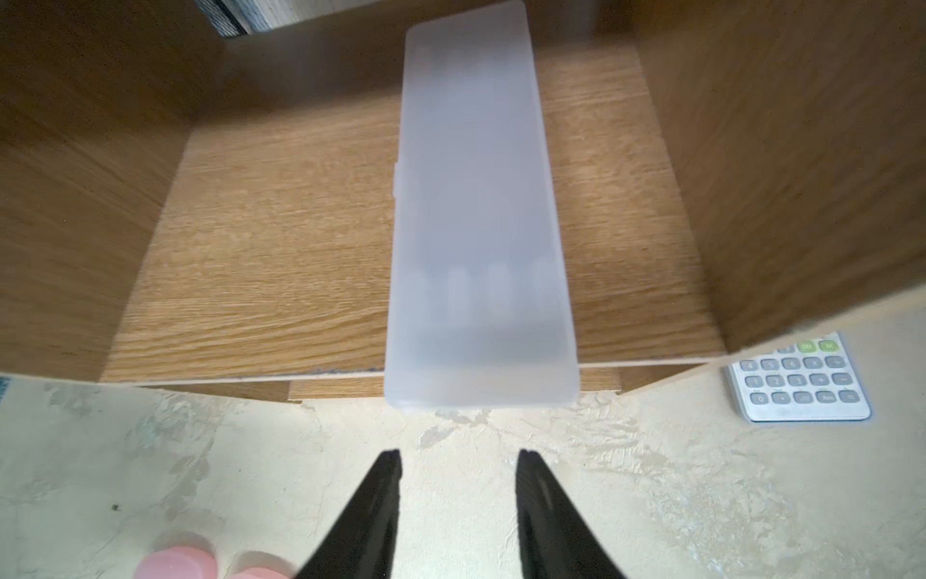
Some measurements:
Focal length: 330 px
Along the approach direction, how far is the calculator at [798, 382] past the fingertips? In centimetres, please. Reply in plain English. Only counting the approach direction, the calculator at [798, 382] is forward of the fingertip plane by 13.0 centimetres.
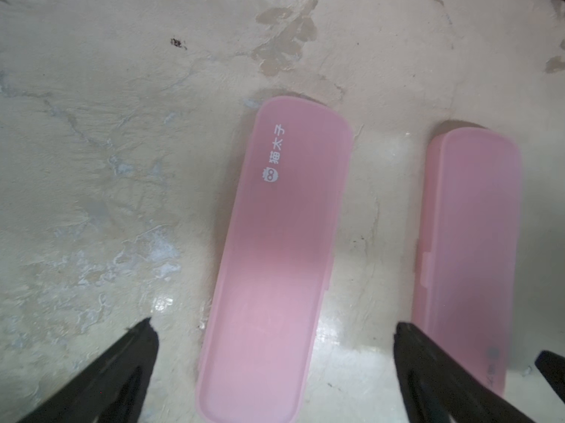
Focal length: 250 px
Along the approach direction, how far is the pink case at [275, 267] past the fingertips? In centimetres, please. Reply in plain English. Only counting the approach direction, the pink case at [275, 267] is forward of the fingertip plane by 6.9 centimetres.
